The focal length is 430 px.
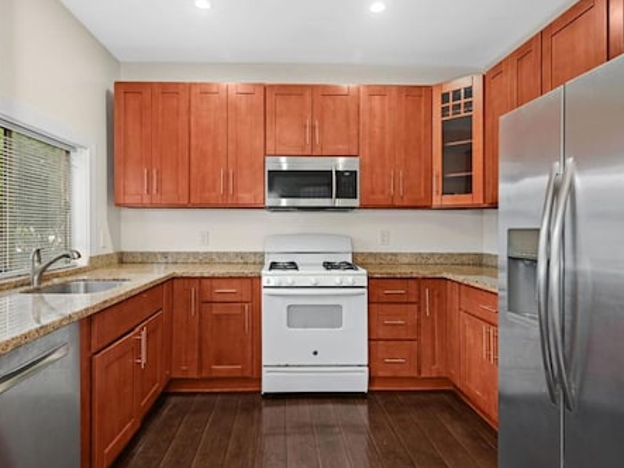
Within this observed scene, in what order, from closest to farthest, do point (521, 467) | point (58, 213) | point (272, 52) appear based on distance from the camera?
point (521, 467)
point (58, 213)
point (272, 52)

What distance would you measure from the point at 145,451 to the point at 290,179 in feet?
6.98

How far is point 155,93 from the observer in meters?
3.41

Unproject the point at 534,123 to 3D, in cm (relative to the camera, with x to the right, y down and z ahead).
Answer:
(85, -43, 172)

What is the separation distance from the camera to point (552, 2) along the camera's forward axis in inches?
109

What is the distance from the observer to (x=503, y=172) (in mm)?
1945

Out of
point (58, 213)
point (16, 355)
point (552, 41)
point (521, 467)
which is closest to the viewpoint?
point (16, 355)

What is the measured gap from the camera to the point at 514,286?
189 cm

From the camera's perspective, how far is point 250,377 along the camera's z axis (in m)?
3.24

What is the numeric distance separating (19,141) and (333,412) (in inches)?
103

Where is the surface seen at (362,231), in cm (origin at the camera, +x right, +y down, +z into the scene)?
(44, -2, 389)

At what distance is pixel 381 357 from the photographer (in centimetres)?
330

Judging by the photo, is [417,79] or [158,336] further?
[417,79]

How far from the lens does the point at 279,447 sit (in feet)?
8.02

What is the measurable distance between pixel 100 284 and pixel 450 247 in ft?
9.47

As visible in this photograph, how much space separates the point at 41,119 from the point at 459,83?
2.93 meters

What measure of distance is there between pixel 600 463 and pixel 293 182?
2588 mm

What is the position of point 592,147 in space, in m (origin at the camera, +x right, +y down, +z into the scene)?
(0.87, -0.27, 1.41)

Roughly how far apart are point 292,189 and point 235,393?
1634 millimetres

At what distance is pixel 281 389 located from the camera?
3.17 metres

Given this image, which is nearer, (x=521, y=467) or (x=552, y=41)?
(x=521, y=467)

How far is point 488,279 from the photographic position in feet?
9.45

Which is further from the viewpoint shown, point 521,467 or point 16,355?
point 521,467
